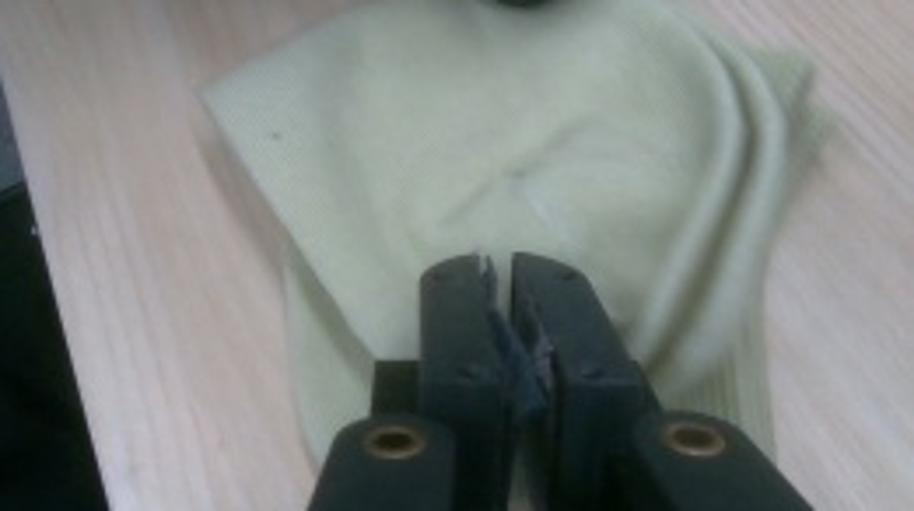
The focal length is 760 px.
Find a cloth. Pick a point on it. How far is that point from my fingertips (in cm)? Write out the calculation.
Where the fingertips would meet: at (485, 324), depth ≈ 11.2 cm
Cloth: at (509, 124), depth ≈ 12.9 cm
Ahead = object depth - fingertip depth = 12.9 - 11.2 = 1.7 cm
Right of the fingertips ≈ 0.5 cm
Down from the fingertips ≈ -3.3 cm
Straight-line distance = √(ahead² + right² + down²) = √(1.7² + 0.5² + (-3.3)²) = 3.7 cm
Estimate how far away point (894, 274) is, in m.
0.120
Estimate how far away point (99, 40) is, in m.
0.173
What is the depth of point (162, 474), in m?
0.128
